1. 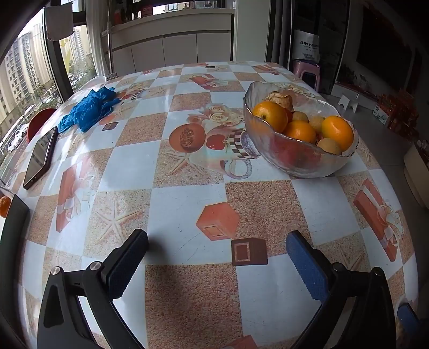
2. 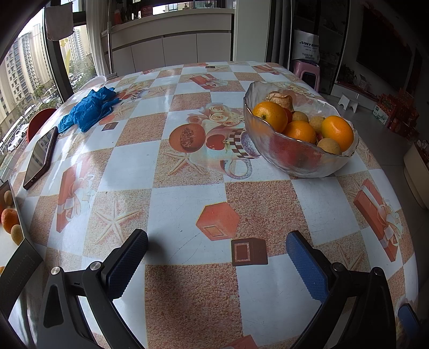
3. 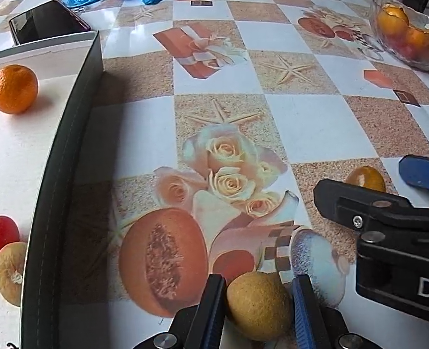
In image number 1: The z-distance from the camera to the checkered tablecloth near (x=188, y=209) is 12.7 cm.
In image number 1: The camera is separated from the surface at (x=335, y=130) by 12.0 cm.
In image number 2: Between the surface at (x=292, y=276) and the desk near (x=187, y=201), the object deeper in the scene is the desk near (x=187, y=201).
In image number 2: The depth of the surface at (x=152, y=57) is 104.8 cm.
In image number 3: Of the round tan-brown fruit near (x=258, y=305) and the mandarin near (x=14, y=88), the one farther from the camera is the mandarin.
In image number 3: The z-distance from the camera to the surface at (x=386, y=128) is 20.1 cm.
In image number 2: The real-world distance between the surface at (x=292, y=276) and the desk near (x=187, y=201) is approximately 9.9 cm.
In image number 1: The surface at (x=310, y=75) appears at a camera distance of 111.7 cm.
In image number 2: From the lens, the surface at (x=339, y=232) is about 11.1 cm away.
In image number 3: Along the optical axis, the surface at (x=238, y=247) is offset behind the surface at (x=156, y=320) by 2.3 cm.
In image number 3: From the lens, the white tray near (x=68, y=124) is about 14.7 cm away.
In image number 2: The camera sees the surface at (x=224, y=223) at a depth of 12.1 cm.
